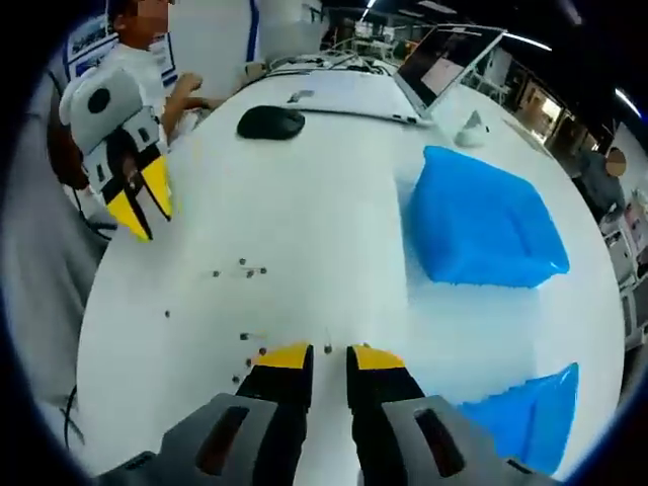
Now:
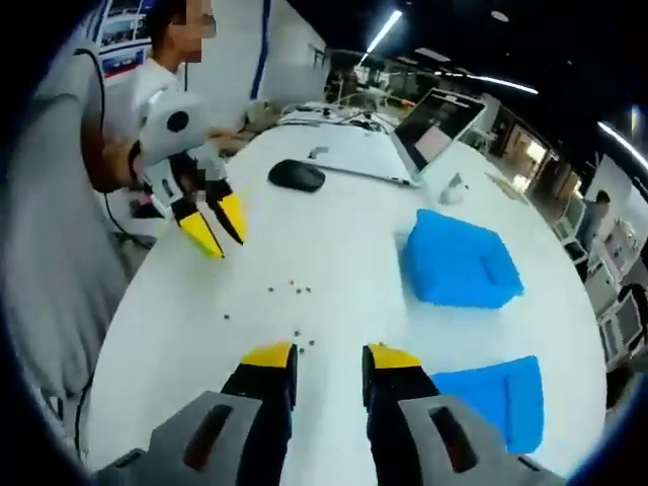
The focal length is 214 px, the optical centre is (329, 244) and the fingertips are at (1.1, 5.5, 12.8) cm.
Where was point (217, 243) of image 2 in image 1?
[143, 223]
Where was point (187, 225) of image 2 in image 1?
[113, 209]
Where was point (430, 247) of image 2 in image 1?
[445, 199]
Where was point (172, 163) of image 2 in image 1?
[108, 144]
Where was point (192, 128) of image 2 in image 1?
[114, 102]
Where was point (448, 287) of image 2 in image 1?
[469, 255]
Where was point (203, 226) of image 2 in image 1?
[127, 207]
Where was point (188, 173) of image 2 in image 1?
[130, 151]
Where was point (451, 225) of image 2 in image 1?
[471, 169]
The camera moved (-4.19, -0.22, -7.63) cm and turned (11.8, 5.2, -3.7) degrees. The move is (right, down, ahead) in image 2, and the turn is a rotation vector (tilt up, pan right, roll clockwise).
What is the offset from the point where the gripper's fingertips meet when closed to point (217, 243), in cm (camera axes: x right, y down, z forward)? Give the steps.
Match in image 1: (143, 223)
Lens distortion: too large to triangulate
Estimated depth ≈ 16.7 cm
Right of the camera ≈ -9.7 cm
Down from the camera ≈ -0.1 cm
From the fingertips = (right, down, depth) - fingertips = (-9.7, -0.1, 16.7) - (1.1, 5.5, 12.8) = (-10.8, -5.6, 3.9) cm
Would the fingertips close on that exact spot? no
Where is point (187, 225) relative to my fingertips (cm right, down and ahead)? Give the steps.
Match in image 1: (113, 209)
Lens distortion: too large to triangulate
Estimated depth ≈ 15.4 cm
Right of the camera ≈ -12.1 cm
Down from the camera ≈ -1.6 cm
From the fingertips = (right, down, depth) - fingertips = (-12.1, -1.6, 15.4) - (1.1, 5.5, 12.8) = (-13.2, -7.1, 2.6) cm
Would the fingertips close on that exact spot? no
